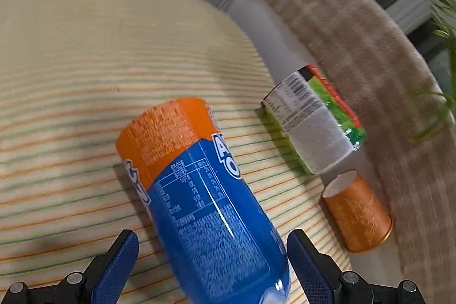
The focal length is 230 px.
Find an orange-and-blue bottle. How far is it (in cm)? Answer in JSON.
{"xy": [206, 206], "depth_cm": 10.1}
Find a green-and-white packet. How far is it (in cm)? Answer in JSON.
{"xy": [315, 122], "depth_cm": 18.8}
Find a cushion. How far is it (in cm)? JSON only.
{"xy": [381, 49], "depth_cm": 18.2}
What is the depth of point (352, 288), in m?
0.061
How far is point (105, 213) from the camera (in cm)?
13.0
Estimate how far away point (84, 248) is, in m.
0.116
